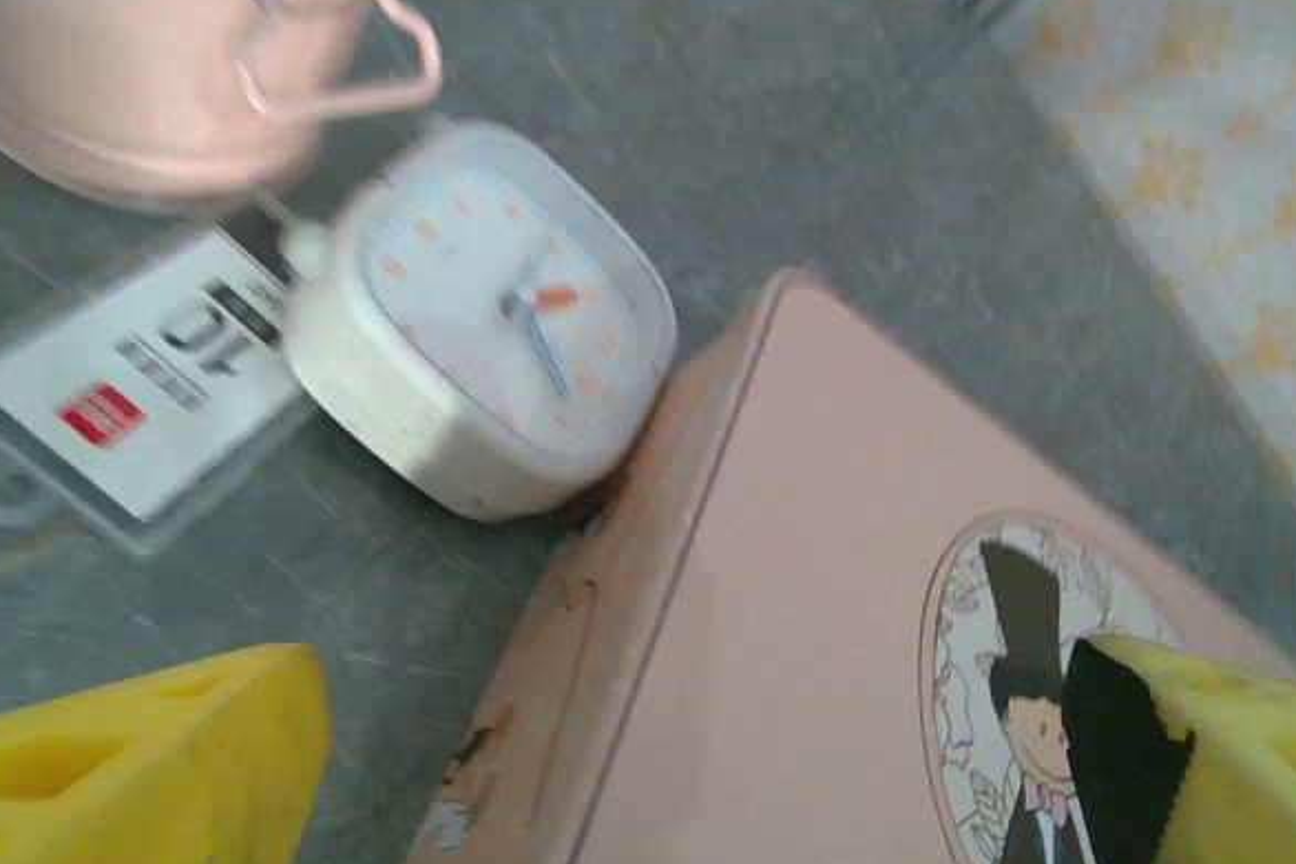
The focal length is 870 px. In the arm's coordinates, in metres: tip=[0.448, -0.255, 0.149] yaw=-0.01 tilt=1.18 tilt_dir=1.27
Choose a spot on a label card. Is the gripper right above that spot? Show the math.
Label card: at (138, 383)
Where the gripper would land: (338, 833)
Offset right in the picture ≈ -0.068 m
Offset up in the picture ≈ 0.082 m
Picture right, in the arm's axes = (cos(yaw), sin(yaw)) = (cos(-0.01), sin(-0.01)) = (1.000, -0.010)
Picture up, in the arm's axes = (-sin(yaw), cos(yaw)) = (0.010, 1.000)
Move = offset right * picture right + offset up * picture up = -0.068 * (1.000, -0.010) + 0.082 * (0.010, 1.000) = (-0.067, 0.083) m
Goal = tip + move = (0.448, -0.255) + (-0.067, 0.083) = (0.381, -0.172) m
Length of the move = sqrt((-0.067)^2 + 0.083^2) = 0.107 m
Lined up (within 0.02 m)? 0.107 >= 0.02, so no
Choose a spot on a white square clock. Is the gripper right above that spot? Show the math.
White square clock: at (481, 317)
Where the gripper would land: (338, 833)
Offset right in the picture ≈ -0.002 m
Offset up in the picture ≈ 0.112 m
Picture right, in the arm's axes = (cos(yaw), sin(yaw)) = (cos(-0.01), sin(-0.01)) = (1.000, -0.010)
Picture up, in the arm's axes = (-sin(yaw), cos(yaw)) = (0.010, 1.000)
Move = offset right * picture right + offset up * picture up = -0.002 * (1.000, -0.010) + 0.112 * (0.010, 1.000) = (-0.001, 0.112) m
Goal = tip + move = (0.448, -0.255) + (-0.001, 0.112) = (0.447, -0.143) m
Length of the move = sqrt((-0.001)^2 + 0.112^2) = 0.112 m
Lined up (within 0.02 m)? 0.112 >= 0.02, so no
